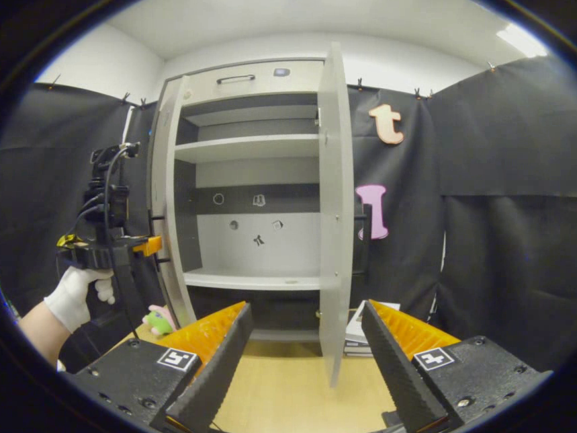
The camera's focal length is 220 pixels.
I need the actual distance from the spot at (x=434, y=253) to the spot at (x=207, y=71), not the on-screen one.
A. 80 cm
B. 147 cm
B. 147 cm

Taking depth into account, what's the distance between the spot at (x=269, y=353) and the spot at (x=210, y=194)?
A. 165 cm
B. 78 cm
B. 78 cm

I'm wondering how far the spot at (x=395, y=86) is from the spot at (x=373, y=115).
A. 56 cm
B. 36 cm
B. 36 cm

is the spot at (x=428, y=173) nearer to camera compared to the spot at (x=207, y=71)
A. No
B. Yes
A. No

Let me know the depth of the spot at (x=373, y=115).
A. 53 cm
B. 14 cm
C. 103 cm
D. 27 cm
C. 103 cm

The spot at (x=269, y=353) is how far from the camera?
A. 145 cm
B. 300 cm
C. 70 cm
C. 70 cm

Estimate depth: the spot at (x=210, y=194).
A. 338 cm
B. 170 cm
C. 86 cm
C. 86 cm

